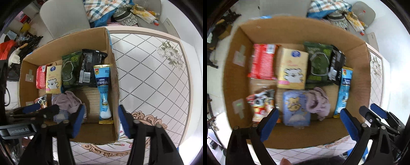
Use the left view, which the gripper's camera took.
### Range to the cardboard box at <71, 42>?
About 17.7cm

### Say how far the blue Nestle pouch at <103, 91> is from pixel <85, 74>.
About 6.7cm

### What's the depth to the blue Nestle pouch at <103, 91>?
About 19.7cm

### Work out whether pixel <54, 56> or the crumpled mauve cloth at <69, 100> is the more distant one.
Pixel <54, 56>

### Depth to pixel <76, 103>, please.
About 20.0cm

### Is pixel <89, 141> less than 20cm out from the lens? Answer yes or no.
Yes

